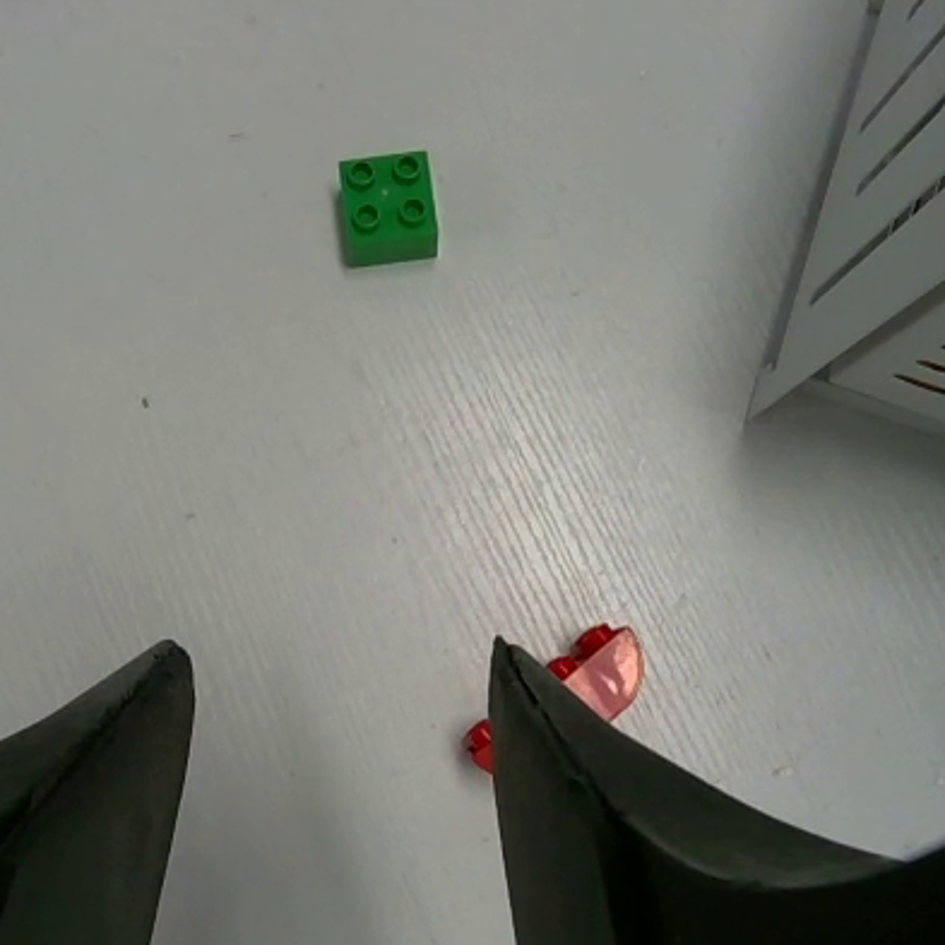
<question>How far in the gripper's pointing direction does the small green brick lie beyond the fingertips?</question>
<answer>~225 mm</answer>
